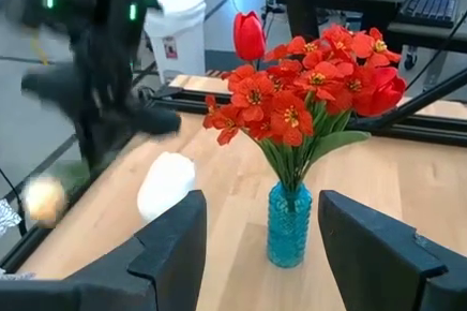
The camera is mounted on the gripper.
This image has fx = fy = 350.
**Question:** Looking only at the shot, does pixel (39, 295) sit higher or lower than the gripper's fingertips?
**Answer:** lower

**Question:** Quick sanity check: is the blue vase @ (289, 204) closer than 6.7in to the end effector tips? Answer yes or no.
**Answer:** no

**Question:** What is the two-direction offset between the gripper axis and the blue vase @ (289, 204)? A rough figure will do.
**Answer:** 6cm right / 15cm down

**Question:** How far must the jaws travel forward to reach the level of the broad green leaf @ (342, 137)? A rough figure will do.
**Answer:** 21cm

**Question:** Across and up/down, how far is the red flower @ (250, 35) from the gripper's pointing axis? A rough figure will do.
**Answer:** 1cm right / 4cm up

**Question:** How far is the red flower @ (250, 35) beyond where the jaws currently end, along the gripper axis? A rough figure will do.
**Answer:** 25cm

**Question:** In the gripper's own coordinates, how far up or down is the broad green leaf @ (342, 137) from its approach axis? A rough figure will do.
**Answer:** 4cm down

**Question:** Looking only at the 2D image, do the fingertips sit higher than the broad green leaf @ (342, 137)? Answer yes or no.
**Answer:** no

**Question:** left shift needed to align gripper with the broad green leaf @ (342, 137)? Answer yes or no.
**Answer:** no

